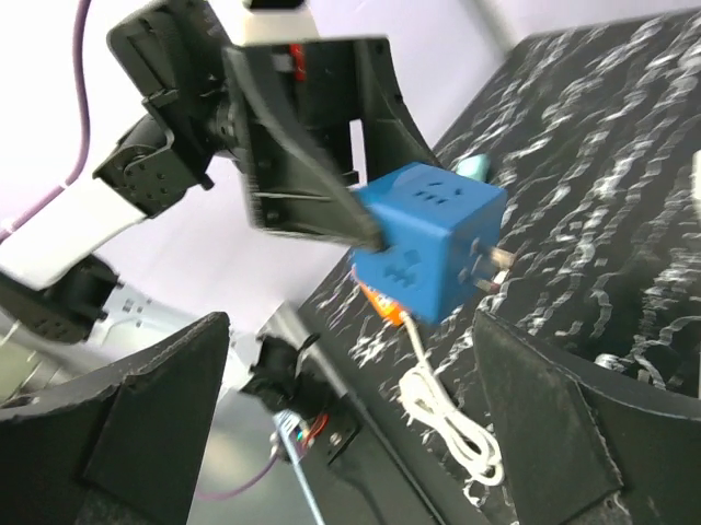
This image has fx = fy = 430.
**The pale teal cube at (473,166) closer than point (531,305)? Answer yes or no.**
no

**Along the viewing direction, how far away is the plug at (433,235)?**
Estimated at 0.194 metres.

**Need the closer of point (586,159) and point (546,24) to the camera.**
Point (586,159) is nearer.

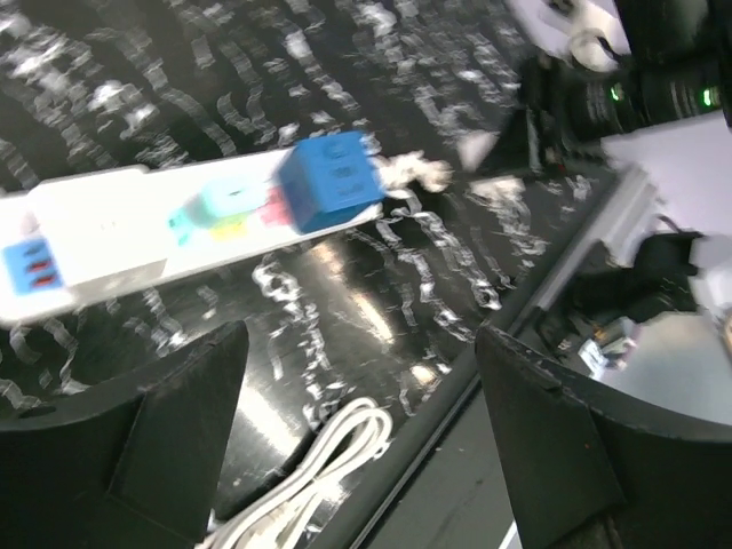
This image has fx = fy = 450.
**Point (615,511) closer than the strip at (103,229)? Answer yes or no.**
yes

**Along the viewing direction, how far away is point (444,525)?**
Estimated at 0.419 metres.

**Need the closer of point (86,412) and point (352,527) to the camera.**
Point (86,412) is nearer.

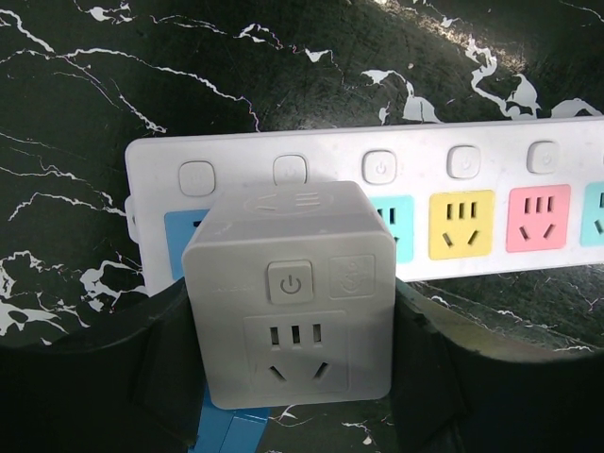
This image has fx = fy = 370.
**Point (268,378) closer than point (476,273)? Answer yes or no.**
yes

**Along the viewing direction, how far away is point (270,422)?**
Estimated at 0.231 metres.

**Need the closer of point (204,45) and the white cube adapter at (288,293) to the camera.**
The white cube adapter at (288,293) is nearer.

